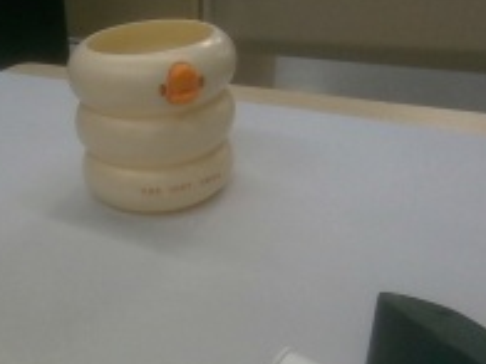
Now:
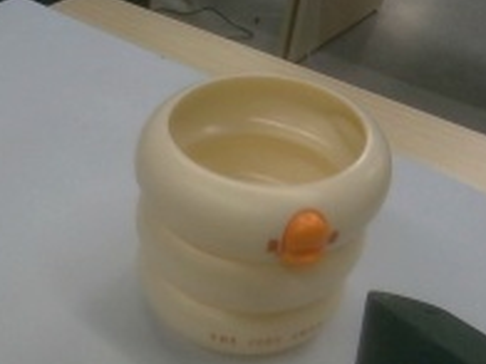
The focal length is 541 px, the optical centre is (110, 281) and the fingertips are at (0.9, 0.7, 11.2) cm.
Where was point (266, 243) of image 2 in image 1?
[158, 89]
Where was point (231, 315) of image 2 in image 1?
[152, 171]
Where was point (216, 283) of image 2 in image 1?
[136, 144]
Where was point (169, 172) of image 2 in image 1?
[92, 66]
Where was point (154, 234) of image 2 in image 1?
[90, 125]
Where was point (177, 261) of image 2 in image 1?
[108, 137]
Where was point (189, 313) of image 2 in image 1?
[124, 181]
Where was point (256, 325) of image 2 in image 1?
[172, 174]
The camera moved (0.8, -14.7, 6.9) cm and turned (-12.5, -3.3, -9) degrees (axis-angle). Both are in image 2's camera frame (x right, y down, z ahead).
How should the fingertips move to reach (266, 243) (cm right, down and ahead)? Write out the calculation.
In image 1: (158, 89)
Lens distortion: small
Corrected for the turn = (158, 89) rotated by (12.5, 3.3, 9) degrees = (240, -45)
Parallax in y = -45 − 243 = -288 px
Pixels from centre = -45 − 281 = -326 px
Depth = (focal length × move down − pixels from centre × move ahead) / parallax = (541 × (-14.7) − (-326) × 6.9) / (-288) = (-7952.7 − (-2249.4)) / (-288) = -5703.3 / (-288) = 19.8 cm
Right of the camera = (x − centre x) × depth / focal length = (266 − 110) × 19.8 / 541 = 5.7 cm
Down from the camera = (y − centre y) × depth / focal length = (243 − 281) × 19.8 / 541 = -1.4 cm
Offset = (right, down, depth) − fingertips = (5.7, -1.4, 19.8) − (0.9, 0.7, 11.2) = (4.8, -2.1, 8.6) cm
If I closed now, would that point be between the fingertips? no
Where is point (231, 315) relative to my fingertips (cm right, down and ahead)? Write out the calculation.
In image 1: (152, 171)
Lens distortion: small
Corrected for the turn = (152, 171) rotated by (12.5, 3.3, 9) degrees = (215, 51)
Parallax in y = 51 − 315 = -264 px
Pixels from centre = 51 − 281 = -230 px
Depth = (focal length × move down − pixels from centre × move ahead) / parallax = (541 × (-14.7) − (-230) × 6.9) / (-264) = (-7952.7 − (-1587)) / (-264) = -6365.7 / (-264) = 24.1 cm
Right of the camera = (x − centre x) × depth / focal length = (231 − 110) × 24.1 / 541 = 5.4 cm
Down from the camera = (y − centre y) × depth / focal length = (315 − 281) × 24.1 / 541 = 1.5 cm
Offset = (right, down, depth) − fingertips = (5.4, 1.5, 24.1) − (0.9, 0.7, 11.2) = (4.5, 0.8, 12.9) cm
If I closed now, would that point be between the fingertips? no
